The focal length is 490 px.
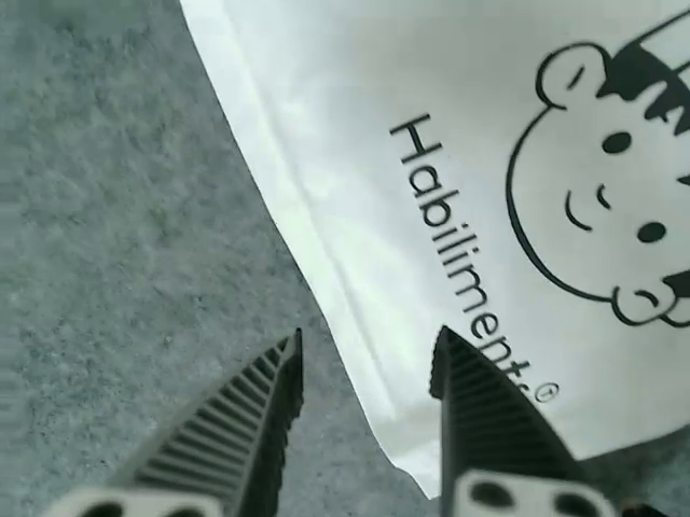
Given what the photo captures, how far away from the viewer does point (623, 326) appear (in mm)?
226

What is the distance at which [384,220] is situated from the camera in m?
0.23

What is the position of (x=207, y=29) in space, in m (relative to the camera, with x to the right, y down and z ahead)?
(-0.059, -0.100, 0.211)

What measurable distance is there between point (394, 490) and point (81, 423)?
6.85 inches

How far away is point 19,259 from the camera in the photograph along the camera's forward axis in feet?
0.82

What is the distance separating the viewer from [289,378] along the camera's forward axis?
0.11 meters

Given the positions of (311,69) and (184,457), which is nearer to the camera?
(184,457)

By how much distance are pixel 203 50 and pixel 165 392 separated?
171mm

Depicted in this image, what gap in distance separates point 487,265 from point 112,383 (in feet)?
0.67

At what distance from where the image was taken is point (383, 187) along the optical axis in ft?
0.73

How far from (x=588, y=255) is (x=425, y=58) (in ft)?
0.37

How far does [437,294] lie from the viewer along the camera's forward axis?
23.1 cm

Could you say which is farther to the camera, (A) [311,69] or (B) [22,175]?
(B) [22,175]

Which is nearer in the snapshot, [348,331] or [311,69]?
[311,69]

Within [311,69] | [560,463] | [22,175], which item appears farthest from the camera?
[22,175]

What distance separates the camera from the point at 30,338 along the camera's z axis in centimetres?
25.9

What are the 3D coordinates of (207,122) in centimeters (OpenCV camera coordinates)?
(-6.2, -6.3, 22.4)

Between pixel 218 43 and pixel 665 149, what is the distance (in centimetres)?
19.7

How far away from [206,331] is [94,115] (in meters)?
0.12

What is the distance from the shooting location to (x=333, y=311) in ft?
0.78

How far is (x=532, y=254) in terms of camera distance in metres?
0.22

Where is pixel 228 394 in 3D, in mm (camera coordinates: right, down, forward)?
(-23, 27, 100)

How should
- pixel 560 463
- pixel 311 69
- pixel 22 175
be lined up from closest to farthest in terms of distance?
pixel 560 463 < pixel 311 69 < pixel 22 175
